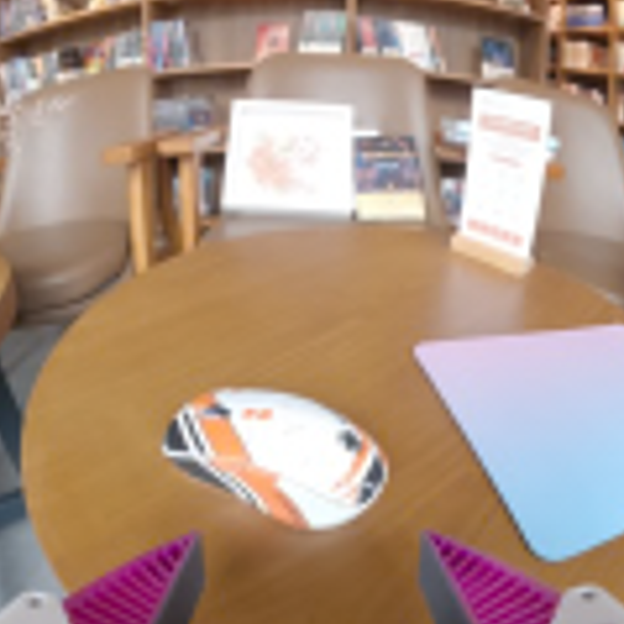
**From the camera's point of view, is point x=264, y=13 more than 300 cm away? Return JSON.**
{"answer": false}

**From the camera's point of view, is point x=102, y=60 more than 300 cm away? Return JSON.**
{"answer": false}

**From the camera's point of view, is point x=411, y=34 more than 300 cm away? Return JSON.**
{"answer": false}

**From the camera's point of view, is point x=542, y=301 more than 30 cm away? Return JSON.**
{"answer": true}

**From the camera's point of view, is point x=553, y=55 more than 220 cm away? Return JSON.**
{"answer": true}

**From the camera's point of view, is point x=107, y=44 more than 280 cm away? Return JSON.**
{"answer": false}

